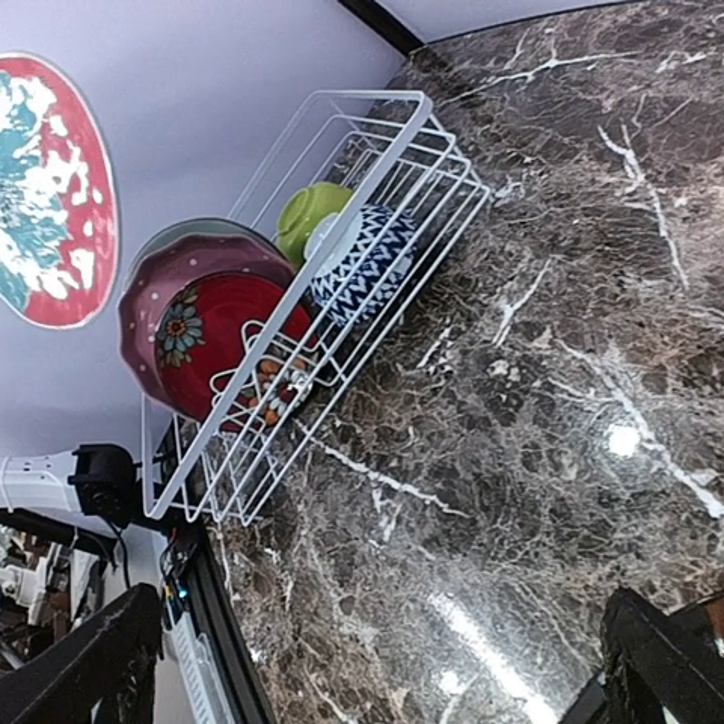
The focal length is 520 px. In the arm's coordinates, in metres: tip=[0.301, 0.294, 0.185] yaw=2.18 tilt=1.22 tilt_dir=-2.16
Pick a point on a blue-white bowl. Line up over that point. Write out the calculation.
Blue-white bowl: at (397, 242)
Going straight down, the gripper lands at: (657, 628)
Offset right in the image: about -0.112 m
Offset up in the image: about 0.301 m
Image right, in the arm's axes = (cos(yaw), sin(yaw)) = (cos(2.18), sin(2.18)) = (-0.572, 0.820)
Image up, in the arm's axes = (-sin(yaw), cos(yaw)) = (-0.820, -0.572)
Move = offset right * image right + offset up * image up = -0.112 * (-0.572, 0.820) + 0.301 * (-0.820, -0.572) = (-0.183, -0.264) m
New position = tip + move = (0.301, 0.294) + (-0.183, -0.264) = (0.118, 0.030) m
Distance to move = sqrt((-0.183)^2 + (-0.264)^2) = 0.321 m
Lined up before moving (within 0.02 m)? 0.321 >= 0.02, so no
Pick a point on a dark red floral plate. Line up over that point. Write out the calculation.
Dark red floral plate: at (222, 309)
Going straight down, the gripper lands at: (657, 628)
Offset right in the image: about -0.273 m
Offset up in the image: about 0.294 m
Image right, in the arm's axes = (cos(yaw), sin(yaw)) = (cos(2.18), sin(2.18)) = (-0.572, 0.820)
Image up, in the arm's axes = (-sin(yaw), cos(yaw)) = (-0.820, -0.572)
Move = offset right * image right + offset up * image up = -0.273 * (-0.572, 0.820) + 0.294 * (-0.820, -0.572) = (-0.085, -0.392) m
New position = tip + move = (0.301, 0.294) + (-0.085, -0.392) = (0.216, -0.098) m
Distance to move = sqrt((-0.085)^2 + (-0.392)^2) = 0.401 m
Lined up before moving (within 0.02 m)? 0.401 >= 0.02, so no
